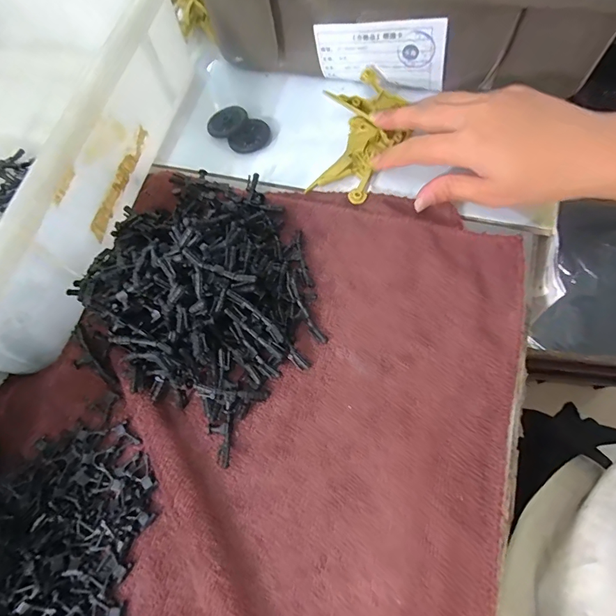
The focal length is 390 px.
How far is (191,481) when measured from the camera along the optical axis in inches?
9.66

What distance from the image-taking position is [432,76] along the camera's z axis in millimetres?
337

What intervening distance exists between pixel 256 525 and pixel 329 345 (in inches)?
4.80

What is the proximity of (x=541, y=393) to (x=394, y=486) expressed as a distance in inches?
38.09

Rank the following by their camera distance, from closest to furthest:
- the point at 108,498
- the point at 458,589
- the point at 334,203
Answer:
1. the point at 458,589
2. the point at 108,498
3. the point at 334,203

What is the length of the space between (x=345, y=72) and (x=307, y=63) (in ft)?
0.119

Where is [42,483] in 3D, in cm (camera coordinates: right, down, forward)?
(-17.0, 11.2, 25.1)

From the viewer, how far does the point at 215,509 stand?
0.241 m

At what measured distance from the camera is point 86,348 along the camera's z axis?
27.6cm

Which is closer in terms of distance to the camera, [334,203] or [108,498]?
[108,498]

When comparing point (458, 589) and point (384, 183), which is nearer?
point (458, 589)

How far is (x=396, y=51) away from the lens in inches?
12.75

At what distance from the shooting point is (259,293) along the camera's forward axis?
0.909 feet

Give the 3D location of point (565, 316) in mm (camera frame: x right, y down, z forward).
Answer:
(567, 19, 867)

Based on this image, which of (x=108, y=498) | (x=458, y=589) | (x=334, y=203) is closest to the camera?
(x=458, y=589)

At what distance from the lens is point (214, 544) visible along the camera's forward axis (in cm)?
22.8

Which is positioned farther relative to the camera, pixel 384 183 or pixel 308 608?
pixel 384 183

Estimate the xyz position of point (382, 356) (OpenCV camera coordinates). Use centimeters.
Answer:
(5.1, 3.3, 27.0)

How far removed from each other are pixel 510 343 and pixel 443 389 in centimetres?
5.6

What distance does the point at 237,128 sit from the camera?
1.168ft

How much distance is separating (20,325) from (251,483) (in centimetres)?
18.0

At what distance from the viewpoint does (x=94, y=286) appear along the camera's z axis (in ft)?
0.899

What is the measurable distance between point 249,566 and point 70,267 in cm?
22.8
